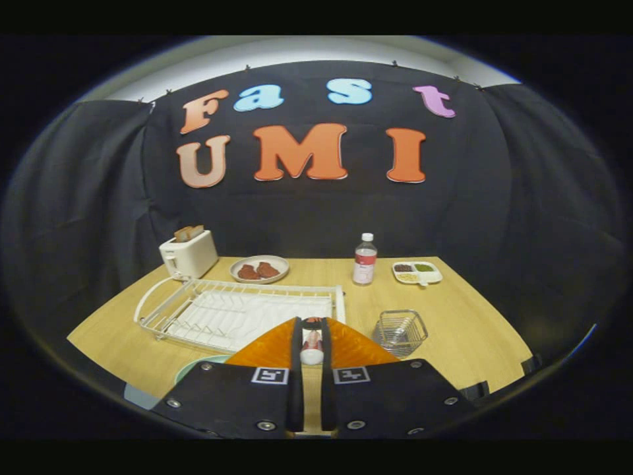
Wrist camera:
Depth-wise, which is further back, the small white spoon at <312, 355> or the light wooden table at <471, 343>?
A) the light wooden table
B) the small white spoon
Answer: A
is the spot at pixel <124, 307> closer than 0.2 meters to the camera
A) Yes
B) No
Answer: B
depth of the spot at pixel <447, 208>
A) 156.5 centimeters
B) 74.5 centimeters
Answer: B
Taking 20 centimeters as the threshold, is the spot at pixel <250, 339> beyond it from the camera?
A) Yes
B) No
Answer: A
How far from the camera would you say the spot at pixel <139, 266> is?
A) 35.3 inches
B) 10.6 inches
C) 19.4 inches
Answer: A
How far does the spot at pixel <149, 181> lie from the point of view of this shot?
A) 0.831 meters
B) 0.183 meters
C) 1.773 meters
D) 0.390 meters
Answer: A
